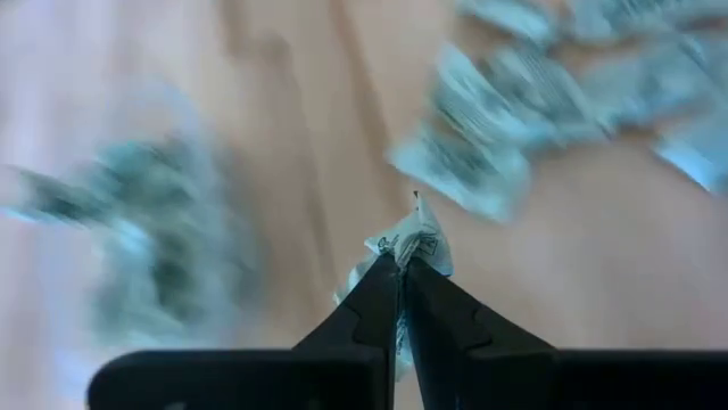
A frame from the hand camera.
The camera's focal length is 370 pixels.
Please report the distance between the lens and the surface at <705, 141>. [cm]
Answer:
13
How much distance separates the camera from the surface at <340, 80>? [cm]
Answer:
20
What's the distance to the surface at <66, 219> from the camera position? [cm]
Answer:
18
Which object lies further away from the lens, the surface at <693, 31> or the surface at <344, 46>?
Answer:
surface at <344, 46>
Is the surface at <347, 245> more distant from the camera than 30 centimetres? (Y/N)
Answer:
N
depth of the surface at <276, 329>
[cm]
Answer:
17
